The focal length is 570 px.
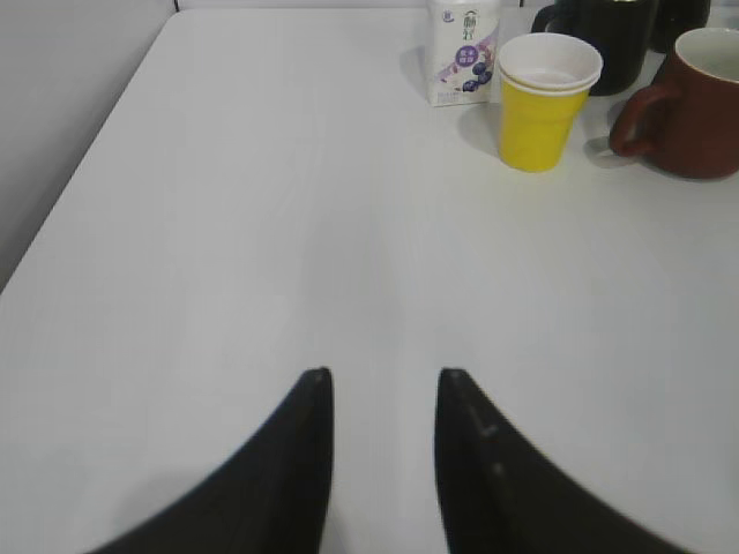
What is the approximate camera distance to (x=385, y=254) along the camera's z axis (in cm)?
39.0

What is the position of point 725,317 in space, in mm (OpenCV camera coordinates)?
(216, 36, 347)

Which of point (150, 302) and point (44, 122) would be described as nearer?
point (150, 302)

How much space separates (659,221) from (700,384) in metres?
0.13

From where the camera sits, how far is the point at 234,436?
0.30 meters

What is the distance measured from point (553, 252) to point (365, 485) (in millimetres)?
202

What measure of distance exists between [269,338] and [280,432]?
0.26 m

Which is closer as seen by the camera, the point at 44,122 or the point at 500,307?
the point at 500,307

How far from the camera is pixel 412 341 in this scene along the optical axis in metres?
0.34

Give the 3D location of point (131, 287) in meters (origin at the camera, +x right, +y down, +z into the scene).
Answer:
(-0.157, 0.020, 0.376)

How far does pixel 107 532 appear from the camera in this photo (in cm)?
27.3

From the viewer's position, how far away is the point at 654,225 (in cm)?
40.3

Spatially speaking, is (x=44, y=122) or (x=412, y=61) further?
(x=412, y=61)

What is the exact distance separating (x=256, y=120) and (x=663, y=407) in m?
0.38

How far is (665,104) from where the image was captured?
416mm

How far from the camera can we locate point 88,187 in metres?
0.45

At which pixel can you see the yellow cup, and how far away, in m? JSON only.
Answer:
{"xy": [543, 100], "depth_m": 0.393}

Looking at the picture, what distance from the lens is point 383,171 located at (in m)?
0.45
